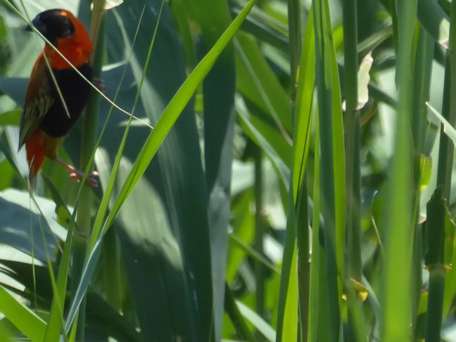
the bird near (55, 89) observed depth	70 cm
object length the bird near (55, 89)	11 cm
